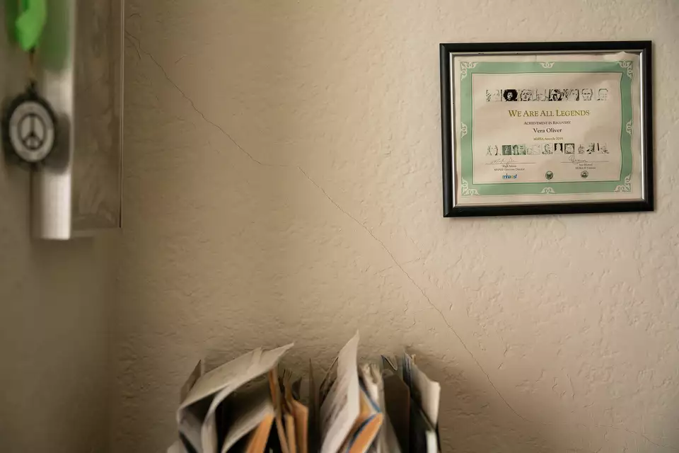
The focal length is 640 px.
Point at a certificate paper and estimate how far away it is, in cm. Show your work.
Position in the image: (546, 129)
Edge pixels: (453, 129), (641, 126)
Size in pixels = sqrt((641 - 453)**2 + (129 - 126)**2) = 188 px
Physical size ~ 27.6 cm
Depth = focal length * physical size / size in pixels = 640 * 27.6 / 188 = 94.0 cm
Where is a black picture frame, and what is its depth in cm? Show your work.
Position in the image: (541, 49)
Edge pixels: (441, 136), (651, 117)
Size in pixels = sqrt((651 - 441)**2 + (136 - 117)**2) = 211 px
Physical size ~ 30.7 cm
Depth = focal length * physical size / size in pixels = 640 * 30.7 / 211 = 93.1 cm
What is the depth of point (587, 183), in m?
0.937
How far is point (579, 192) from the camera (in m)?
0.936
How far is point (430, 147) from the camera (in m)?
0.929
